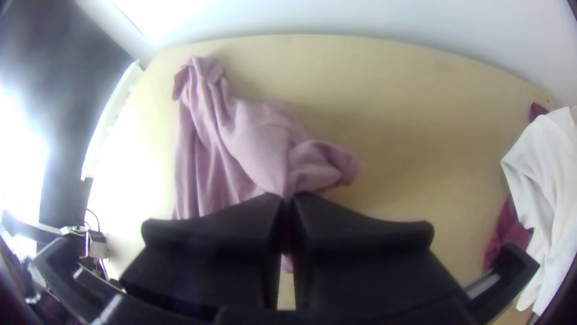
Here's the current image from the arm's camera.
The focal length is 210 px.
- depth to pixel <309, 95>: 12.2 inches.
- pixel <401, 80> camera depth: 10.6 inches.
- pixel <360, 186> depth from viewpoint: 9.1 inches.
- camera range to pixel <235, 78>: 15.3 inches.
